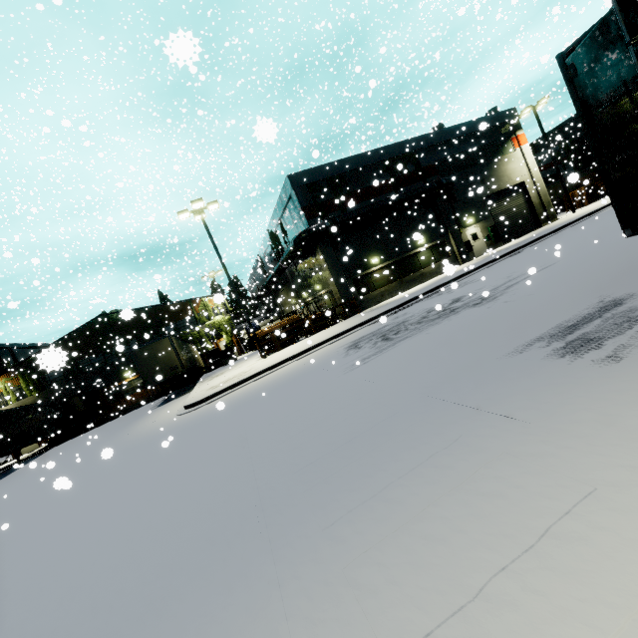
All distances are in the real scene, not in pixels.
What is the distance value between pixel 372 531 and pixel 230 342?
118 ft

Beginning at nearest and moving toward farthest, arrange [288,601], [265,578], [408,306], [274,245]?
[288,601]
[265,578]
[408,306]
[274,245]

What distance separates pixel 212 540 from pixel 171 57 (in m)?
4.54

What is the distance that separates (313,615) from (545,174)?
255 ft

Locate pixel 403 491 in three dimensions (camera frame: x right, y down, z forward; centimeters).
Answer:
(85, 174, 321)

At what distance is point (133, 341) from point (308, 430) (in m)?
35.1

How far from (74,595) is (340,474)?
3.58 meters

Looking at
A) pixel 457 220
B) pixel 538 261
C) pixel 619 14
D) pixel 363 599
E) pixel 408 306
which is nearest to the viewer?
pixel 363 599

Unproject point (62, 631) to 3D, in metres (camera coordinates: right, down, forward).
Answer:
(-2.70, 3.29, 3.36)

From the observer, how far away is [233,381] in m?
15.4

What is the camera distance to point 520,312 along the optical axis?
7414 millimetres

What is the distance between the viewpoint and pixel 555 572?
6.40 feet

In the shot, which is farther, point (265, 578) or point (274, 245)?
point (274, 245)

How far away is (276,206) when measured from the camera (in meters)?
27.3

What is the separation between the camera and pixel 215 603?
2850 millimetres

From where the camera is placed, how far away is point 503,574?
2.05m

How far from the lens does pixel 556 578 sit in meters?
1.92

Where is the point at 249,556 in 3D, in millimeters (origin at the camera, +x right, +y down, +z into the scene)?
(-707, 2425, 3254)

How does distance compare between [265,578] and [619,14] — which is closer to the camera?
[265,578]

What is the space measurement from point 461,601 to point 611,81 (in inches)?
232

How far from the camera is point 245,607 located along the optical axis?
267 centimetres

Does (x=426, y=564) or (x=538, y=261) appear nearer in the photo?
(x=426, y=564)

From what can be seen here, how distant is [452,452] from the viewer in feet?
11.5
